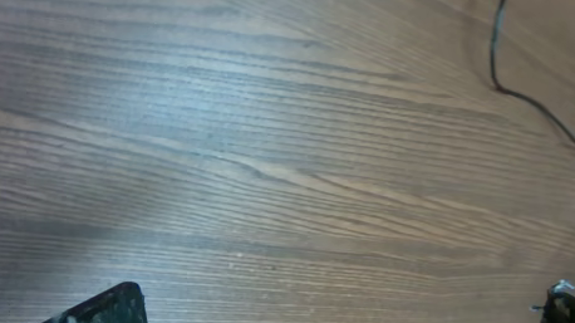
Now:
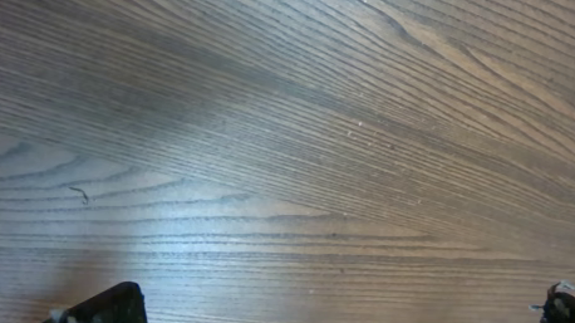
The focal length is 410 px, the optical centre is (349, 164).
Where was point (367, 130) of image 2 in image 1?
[246, 258]
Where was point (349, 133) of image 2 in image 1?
[231, 265]
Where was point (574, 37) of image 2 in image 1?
[399, 146]
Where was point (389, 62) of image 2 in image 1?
[252, 198]
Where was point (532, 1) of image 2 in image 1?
[357, 128]
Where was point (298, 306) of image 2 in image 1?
out of view
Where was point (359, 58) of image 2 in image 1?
[225, 201]
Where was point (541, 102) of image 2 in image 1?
[392, 200]
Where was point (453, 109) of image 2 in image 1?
[319, 223]
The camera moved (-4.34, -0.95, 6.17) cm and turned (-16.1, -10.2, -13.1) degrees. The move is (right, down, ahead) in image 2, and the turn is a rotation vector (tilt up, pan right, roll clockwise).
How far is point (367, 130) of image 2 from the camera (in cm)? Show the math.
Same point in image 1: (246, 258)
Lens distortion: small
Without the rotation = (246, 258) rotated by (16.1, 10.2, 13.1) degrees = (317, 124)
Shift in x = 317 - 367 = -50 px
Pixels from centre = 317 - 349 = -32 px
Depth = (focal length · move right - pixels from centre · move ahead) / shift = (410 · (-4.34) - (-32) · 6.17) / (-50) = (-1779.4 - (-197.44)) / (-50) = -1581.96 / (-50) = 31.6 cm
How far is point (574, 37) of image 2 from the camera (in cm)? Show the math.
Same point in image 1: (399, 146)
Lens distortion: small
Without the rotation = (399, 146) rotated by (16.1, 10.2, 13.1) degrees = (497, 46)
Shift in x = 497 - 574 = -77 px
Pixels from centre = 497 - 349 = 148 px
Depth = (focal length · move right - pixels from centre · move ahead) / shift = (410 · (-4.34) - 148 · 6.17) / (-77) = (-1779.4 - 913.16) / (-77) = -2692.56 / (-77) = 35.0 cm
